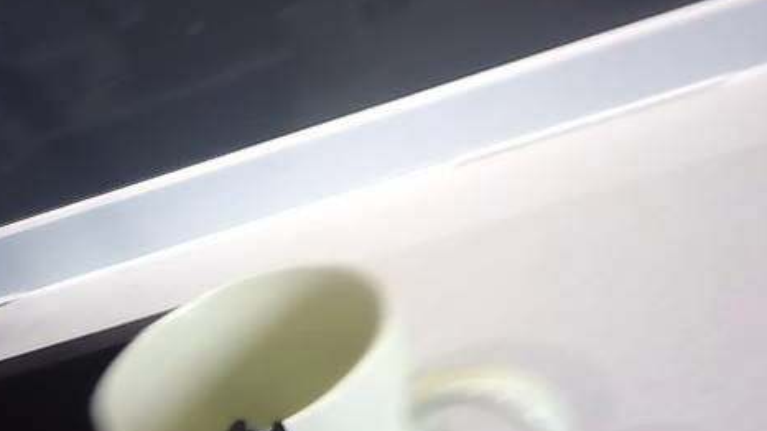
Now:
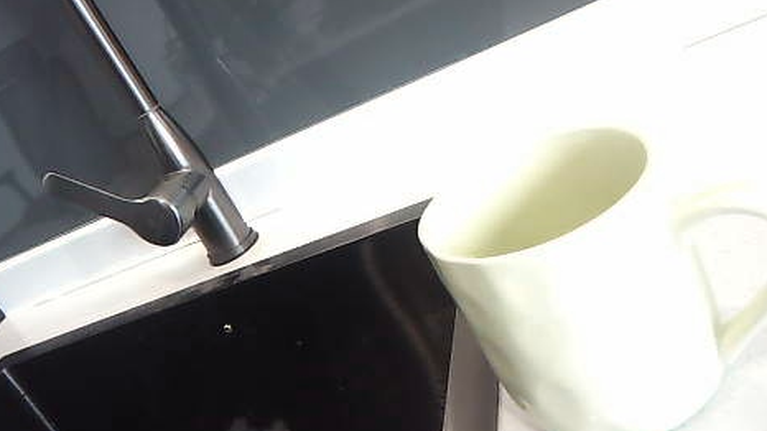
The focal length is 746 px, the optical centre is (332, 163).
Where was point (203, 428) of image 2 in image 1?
out of view
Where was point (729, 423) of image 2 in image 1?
out of view
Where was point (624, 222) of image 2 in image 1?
[338, 414]
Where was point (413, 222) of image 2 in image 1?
hidden
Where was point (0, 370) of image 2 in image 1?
out of view
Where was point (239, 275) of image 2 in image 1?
out of view
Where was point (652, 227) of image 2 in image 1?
[374, 418]
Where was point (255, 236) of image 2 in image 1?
out of view
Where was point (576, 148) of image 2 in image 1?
[308, 293]
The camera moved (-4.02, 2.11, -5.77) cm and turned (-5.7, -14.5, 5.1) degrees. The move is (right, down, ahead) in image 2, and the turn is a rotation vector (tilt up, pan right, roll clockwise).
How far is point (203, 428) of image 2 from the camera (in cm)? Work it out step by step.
Match in image 1: out of view, so can't triangulate
Estimated depth ~ 63.1 cm
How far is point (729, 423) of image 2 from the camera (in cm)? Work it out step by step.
Match in image 1: out of view, so can't triangulate
Estimated depth ~ 25.7 cm
